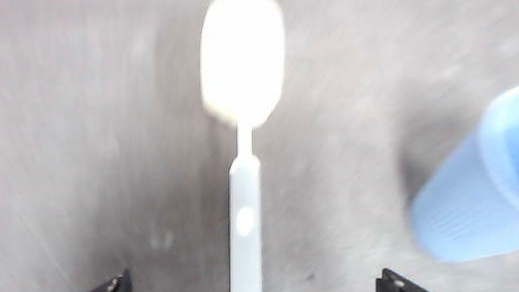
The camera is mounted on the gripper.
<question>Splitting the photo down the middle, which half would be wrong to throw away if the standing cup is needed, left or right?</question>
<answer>Right</answer>
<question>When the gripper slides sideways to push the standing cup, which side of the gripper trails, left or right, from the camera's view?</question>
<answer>Left</answer>
